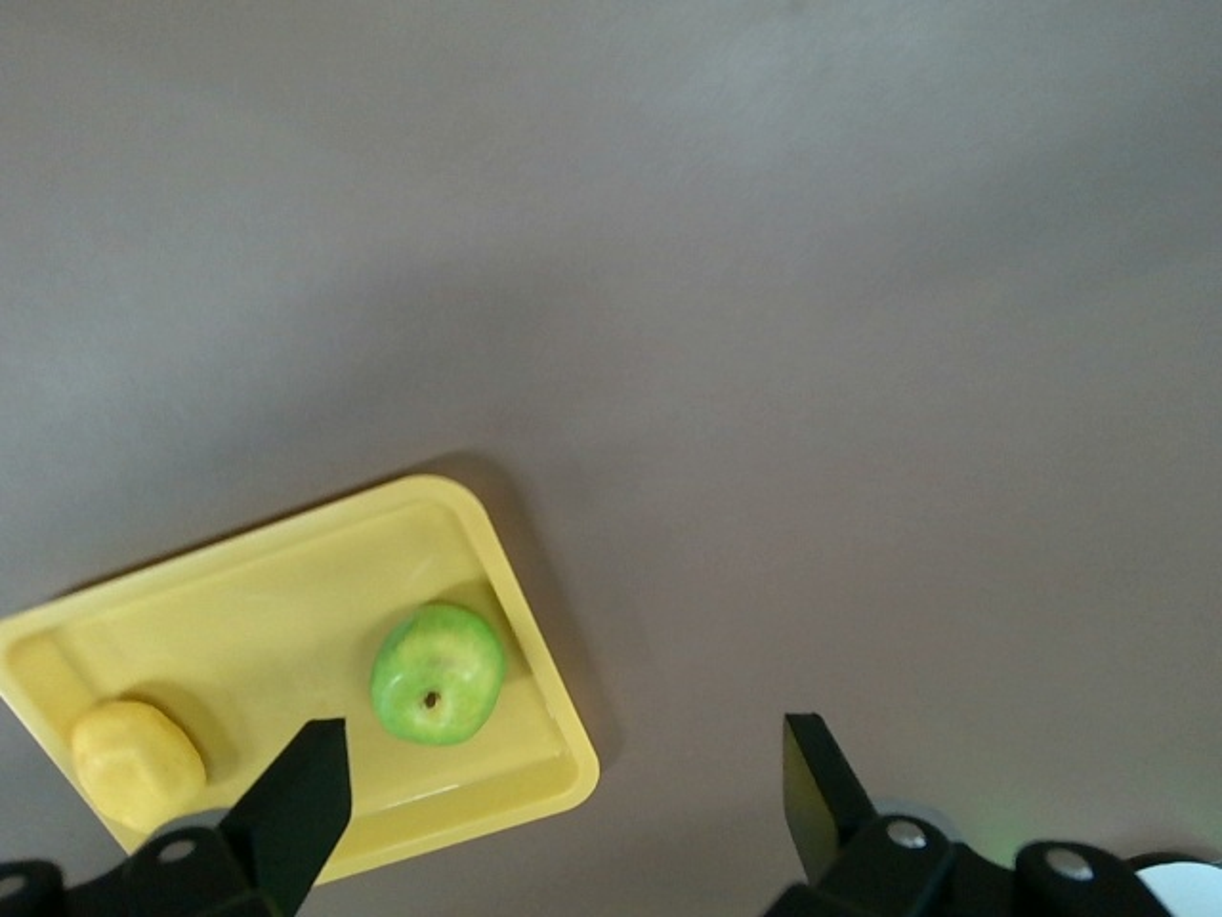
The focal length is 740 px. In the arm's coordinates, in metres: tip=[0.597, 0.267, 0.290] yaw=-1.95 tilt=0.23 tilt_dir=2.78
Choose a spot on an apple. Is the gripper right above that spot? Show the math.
Apple: at (442, 673)
Going straight down, the gripper lands at: (590, 394)
Gap right in the picture ≈ -0.085 m
Gap up in the picture ≈ -0.145 m
Picture right, in the arm's axes = (cos(yaw), sin(yaw)) = (cos(-1.95), sin(-1.95)) = (-0.370, -0.929)
Picture up, in the arm's axes = (-sin(yaw), cos(yaw)) = (0.929, -0.370)
Move = gap right × picture right + gap up × picture up = -0.085 × (-0.370, -0.929) + (-0.145) × (0.929, -0.370) = (-0.103, 0.133) m
Goal = tip + move = (0.597, 0.267) + (-0.103, 0.133) = (0.494, 0.400) m
Distance to move = √((-0.103)² + 0.133²) = 0.168 m
Lined up (within 0.02 m)? 0.168 ≥ 0.02, so no
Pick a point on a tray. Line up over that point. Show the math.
Tray: at (251, 575)
Going straight down, the gripper lands at: (590, 394)
Gap right in the picture ≈ -0.213 m
Gap up in the picture ≈ -0.111 m
Picture right, in the arm's axes = (cos(yaw), sin(yaw)) = (cos(-1.95), sin(-1.95)) = (-0.370, -0.929)
Picture up, in the arm's axes = (-sin(yaw), cos(yaw)) = (0.929, -0.370)
Move = gap right × picture right + gap up × picture up = -0.213 × (-0.370, -0.929) + (-0.111) × (0.929, -0.370) = (-0.024, 0.239) m
Goal = tip + move = (0.597, 0.267) + (-0.024, 0.239) = (0.573, 0.506) m
Distance to move = √((-0.024)² + 0.239²) = 0.240 m
Already lined up (within 0.02 m)? 0.240 ≥ 0.02, so no
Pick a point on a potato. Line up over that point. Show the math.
Potato: at (134, 763)
Going straight down, the gripper lands at: (590, 394)
Gap right in the picture ≈ -0.287 m
Gap up in the picture ≈ -0.219 m
Picture right, in the arm's axes = (cos(yaw), sin(yaw)) = (cos(-1.95), sin(-1.95)) = (-0.370, -0.929)
Picture up, in the arm's axes = (-sin(yaw), cos(yaw)) = (0.929, -0.370)
Move = gap right × picture right + gap up × picture up = -0.287 × (-0.370, -0.929) + (-0.219) × (0.929, -0.370) = (-0.097, 0.348) m
Goal = tip + move = (0.597, 0.267) + (-0.097, 0.348) = (0.500, 0.615) m
Distance to move = √((-0.097)² + 0.348²) = 0.361 m
Already lined up (within 0.02 m)? 0.361 ≥ 0.02, so no
